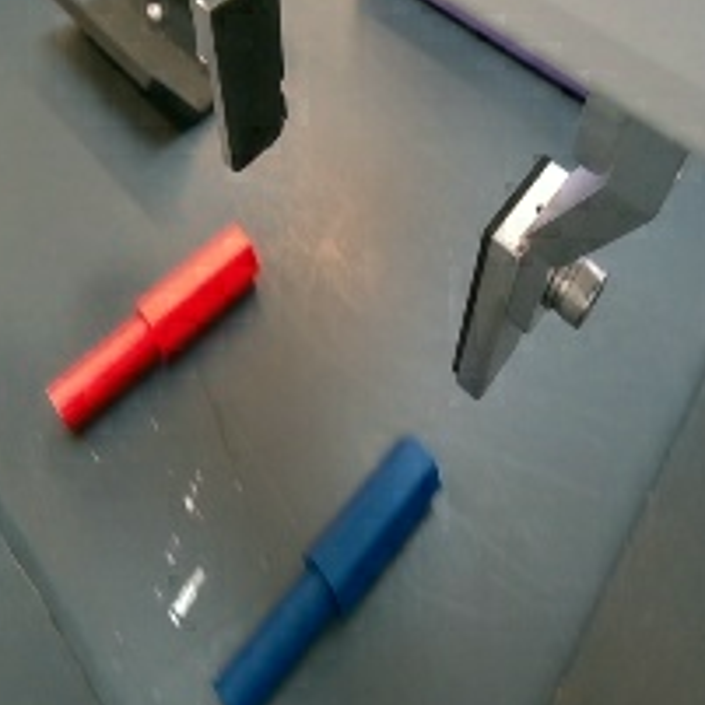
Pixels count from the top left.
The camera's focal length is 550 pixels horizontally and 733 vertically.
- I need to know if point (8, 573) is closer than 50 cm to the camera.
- yes
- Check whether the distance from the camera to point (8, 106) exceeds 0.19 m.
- yes
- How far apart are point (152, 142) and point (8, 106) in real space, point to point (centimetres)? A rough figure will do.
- 9 cm
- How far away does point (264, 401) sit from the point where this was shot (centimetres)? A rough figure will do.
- 24 cm
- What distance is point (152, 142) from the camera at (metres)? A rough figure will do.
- 0.31 m
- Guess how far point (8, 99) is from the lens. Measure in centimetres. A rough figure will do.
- 32 cm
